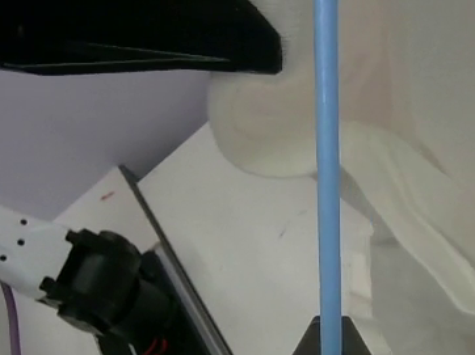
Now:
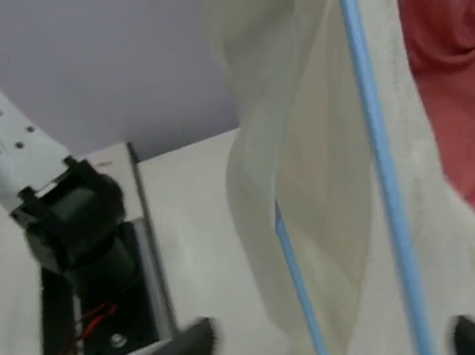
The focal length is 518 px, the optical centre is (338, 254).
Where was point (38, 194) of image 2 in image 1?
[55, 278]
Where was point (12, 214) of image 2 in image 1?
[39, 300]
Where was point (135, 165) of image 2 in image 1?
[136, 187]
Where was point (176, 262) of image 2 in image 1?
[204, 278]
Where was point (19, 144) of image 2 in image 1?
[20, 241]
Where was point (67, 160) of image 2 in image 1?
[68, 237]
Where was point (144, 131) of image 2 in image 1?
[131, 148]
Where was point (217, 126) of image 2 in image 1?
[197, 116]
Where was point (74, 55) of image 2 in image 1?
[34, 105]
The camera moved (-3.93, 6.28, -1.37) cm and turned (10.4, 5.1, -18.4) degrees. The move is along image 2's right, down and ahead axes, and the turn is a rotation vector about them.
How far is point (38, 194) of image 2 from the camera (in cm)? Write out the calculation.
In image 1: (55, 278)
Lens distortion: small
Corrected for the turn = (55, 278) rotated by (-10.4, -5.1, 18.4) degrees = (-18, 271)
Parallax in y = 271 - 194 = 77 px
Pixels from centre = 271 - 254 = 17 px
Depth = (focal length * move down - pixels from centre * move ahead) / parallax = (518 * 6.28 - 17 * (-1.37)) / 77 = (3253.04 - (-23.29)) / 77 = 3276.33 / 77 = 42.5 cm
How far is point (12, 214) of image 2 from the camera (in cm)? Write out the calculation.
In image 1: (39, 300)
Lens distortion: small
Corrected for the turn = (39, 300) rotated by (-10.4, -5.1, 18.4) degrees = (-46, 288)
Parallax in y = 288 - 214 = 74 px
Pixels from centre = 288 - 254 = 34 px
Depth = (focal length * move down - pixels from centre * move ahead) / parallax = (518 * 6.28 - 34 * (-1.37)) / 74 = (3253.04 - (-46.58)) / 74 = 3299.62 / 74 = 44.6 cm
